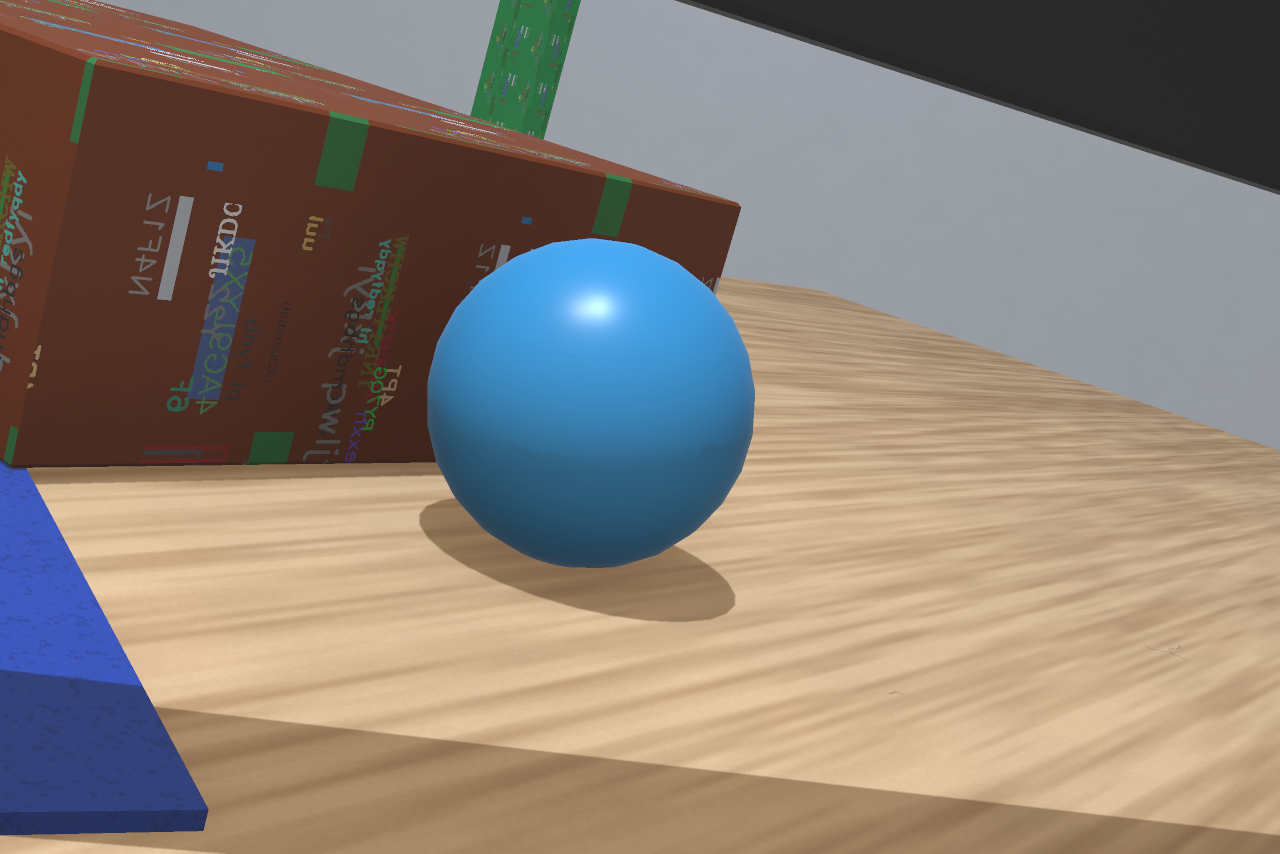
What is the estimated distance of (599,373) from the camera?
0.241 metres

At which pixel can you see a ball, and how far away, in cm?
(590, 403), 24.1 cm

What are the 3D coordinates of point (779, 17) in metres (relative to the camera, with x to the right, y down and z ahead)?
(0.013, -0.037, 0.142)

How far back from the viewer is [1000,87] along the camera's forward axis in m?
0.151

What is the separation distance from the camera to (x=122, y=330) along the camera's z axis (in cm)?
23.9

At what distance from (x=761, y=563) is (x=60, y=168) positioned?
152 mm

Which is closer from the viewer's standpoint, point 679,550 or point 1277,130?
point 1277,130

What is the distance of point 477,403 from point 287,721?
0.077m

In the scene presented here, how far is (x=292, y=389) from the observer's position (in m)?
0.269

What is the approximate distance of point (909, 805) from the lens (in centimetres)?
21.1

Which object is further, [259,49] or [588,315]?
[259,49]

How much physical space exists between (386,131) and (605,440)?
0.226 ft

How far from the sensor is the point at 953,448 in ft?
1.702

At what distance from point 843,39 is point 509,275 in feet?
0.389

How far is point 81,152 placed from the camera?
223 mm

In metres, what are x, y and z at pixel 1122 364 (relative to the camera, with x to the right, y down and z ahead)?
(0.996, -0.129, 3.208)

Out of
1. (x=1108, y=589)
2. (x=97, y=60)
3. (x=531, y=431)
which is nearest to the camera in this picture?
(x=97, y=60)

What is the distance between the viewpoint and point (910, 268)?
3206 mm
